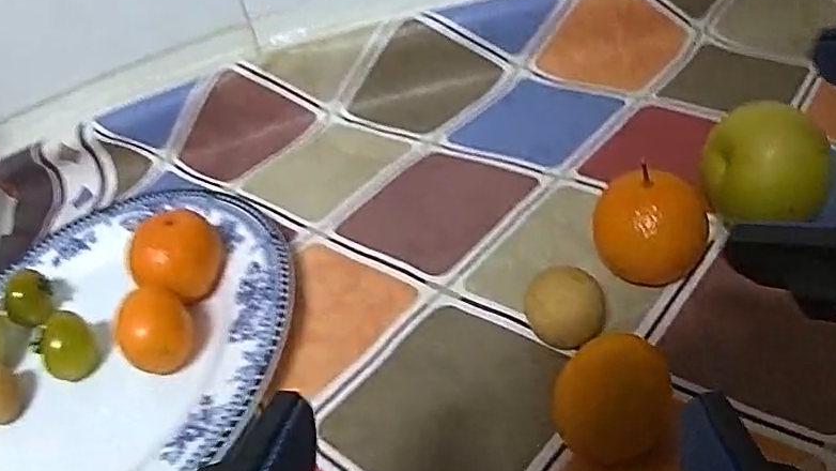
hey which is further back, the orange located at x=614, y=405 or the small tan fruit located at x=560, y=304 The small tan fruit is deeper.
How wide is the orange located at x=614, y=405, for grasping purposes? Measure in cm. roughly 3.3 centimeters
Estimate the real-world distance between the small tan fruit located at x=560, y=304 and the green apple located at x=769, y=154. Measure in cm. ~9.0 centimeters
